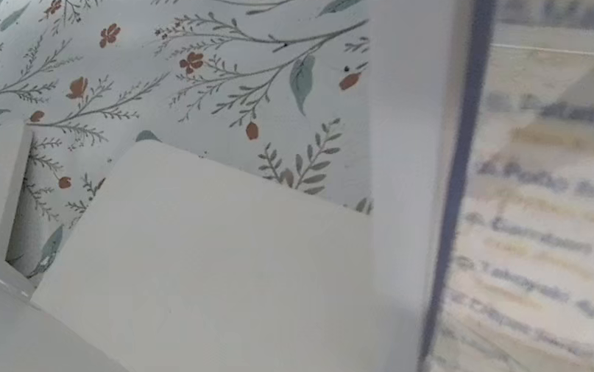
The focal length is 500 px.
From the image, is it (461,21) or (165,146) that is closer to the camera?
(461,21)

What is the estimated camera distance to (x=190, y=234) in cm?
22.0

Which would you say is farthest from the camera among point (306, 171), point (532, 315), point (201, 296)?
point (306, 171)

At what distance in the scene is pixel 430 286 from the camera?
0.11 metres

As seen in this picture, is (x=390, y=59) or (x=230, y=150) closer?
(x=390, y=59)

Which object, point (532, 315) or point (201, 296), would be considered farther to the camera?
point (201, 296)

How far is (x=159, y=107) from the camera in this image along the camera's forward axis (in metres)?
0.27

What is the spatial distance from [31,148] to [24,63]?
7.5 centimetres

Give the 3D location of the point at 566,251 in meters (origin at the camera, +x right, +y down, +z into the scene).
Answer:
(0.043, 0.011, 0.090)

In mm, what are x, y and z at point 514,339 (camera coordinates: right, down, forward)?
(44, 30, 111)

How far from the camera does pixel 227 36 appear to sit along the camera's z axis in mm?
283

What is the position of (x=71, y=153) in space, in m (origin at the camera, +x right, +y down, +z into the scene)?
(-0.134, -0.018, 0.276)

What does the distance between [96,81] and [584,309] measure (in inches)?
10.98

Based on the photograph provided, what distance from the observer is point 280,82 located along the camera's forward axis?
0.849 feet

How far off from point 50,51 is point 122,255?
179mm

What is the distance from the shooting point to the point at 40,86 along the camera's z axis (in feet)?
1.02

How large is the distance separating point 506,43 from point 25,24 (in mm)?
370

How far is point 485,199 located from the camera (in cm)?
9.0

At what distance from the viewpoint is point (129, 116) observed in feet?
0.91

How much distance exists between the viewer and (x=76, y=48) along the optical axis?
1.041ft

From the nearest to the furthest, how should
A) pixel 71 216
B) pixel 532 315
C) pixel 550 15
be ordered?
pixel 550 15
pixel 532 315
pixel 71 216

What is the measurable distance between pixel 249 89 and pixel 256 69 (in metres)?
0.01

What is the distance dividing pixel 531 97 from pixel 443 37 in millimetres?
14
